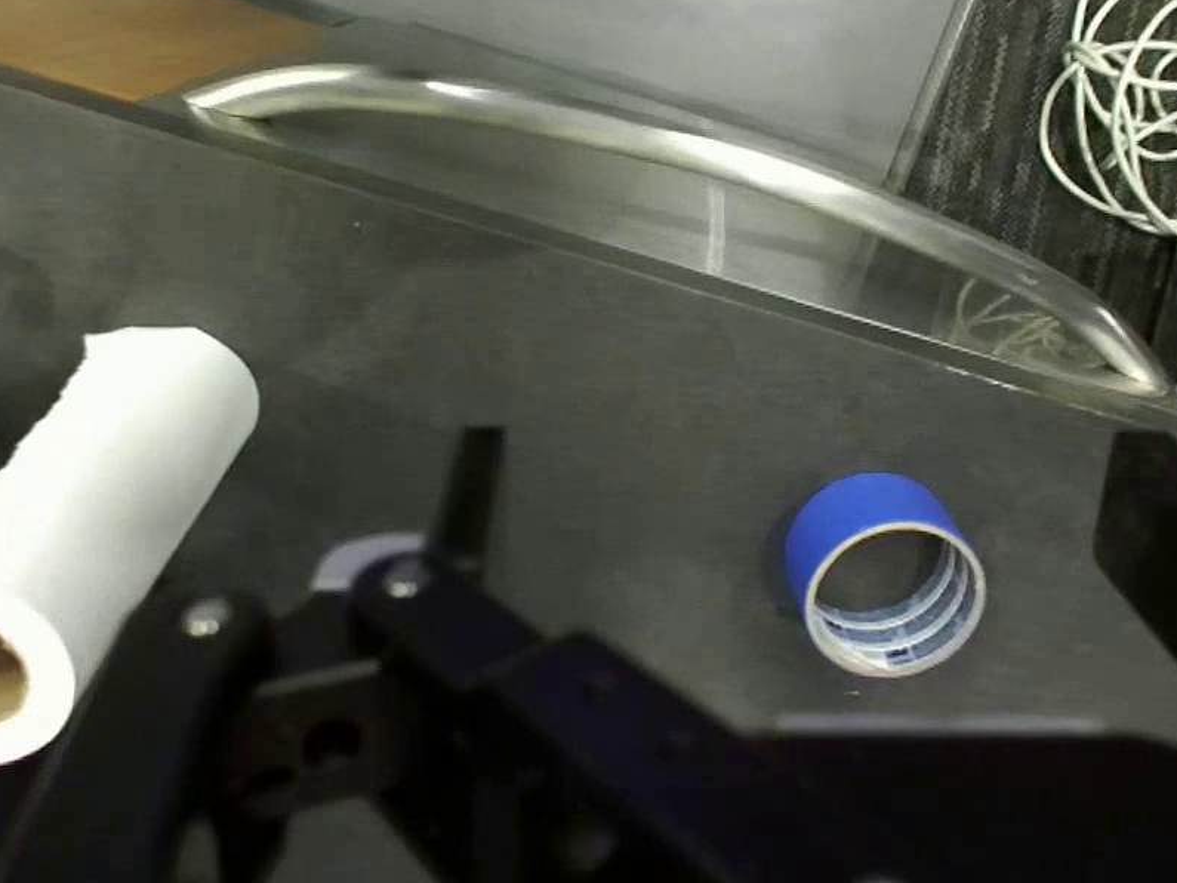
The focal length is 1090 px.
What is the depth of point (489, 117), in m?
0.558
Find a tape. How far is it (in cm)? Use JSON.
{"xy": [893, 640], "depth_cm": 54.7}
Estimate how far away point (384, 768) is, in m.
0.114
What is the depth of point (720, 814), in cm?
7.5
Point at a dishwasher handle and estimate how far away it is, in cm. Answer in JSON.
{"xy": [314, 88], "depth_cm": 54.4}
